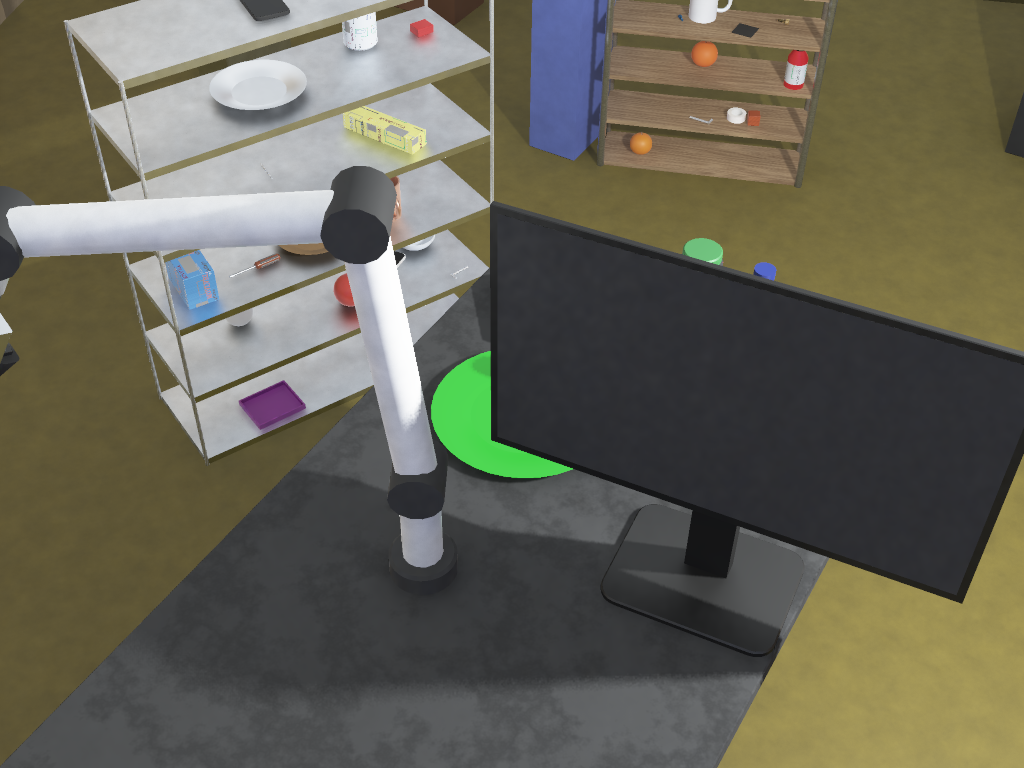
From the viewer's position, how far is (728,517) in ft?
4.915

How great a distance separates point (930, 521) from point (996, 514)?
70 millimetres

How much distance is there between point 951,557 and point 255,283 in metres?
1.698

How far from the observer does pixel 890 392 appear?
50.34 inches

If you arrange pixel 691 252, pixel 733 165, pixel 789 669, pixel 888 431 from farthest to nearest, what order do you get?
pixel 733 165 → pixel 789 669 → pixel 691 252 → pixel 888 431

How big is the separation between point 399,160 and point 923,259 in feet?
4.933

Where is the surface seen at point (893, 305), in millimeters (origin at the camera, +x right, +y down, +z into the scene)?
(964, -198, 3268)

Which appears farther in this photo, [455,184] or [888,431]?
[455,184]

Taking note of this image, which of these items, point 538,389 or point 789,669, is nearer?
point 538,389

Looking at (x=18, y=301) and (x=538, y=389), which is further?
(x=18, y=301)

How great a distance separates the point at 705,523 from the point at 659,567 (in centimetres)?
9.8

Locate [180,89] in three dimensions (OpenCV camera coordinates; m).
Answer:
(-0.650, -0.577, 2.534)

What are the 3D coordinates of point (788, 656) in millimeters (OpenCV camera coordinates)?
(535, 528, 2503)

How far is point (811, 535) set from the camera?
57.34 inches

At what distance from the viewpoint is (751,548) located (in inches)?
63.74

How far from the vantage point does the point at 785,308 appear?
1269 millimetres

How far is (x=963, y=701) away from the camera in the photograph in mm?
2433

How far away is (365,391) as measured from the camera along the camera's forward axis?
301.7cm

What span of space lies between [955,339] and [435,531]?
0.636m

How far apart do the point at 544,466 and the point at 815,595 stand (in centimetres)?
110.8

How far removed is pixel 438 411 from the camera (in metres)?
1.785

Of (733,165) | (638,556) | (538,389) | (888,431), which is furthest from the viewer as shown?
(733,165)

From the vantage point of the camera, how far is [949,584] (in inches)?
55.56
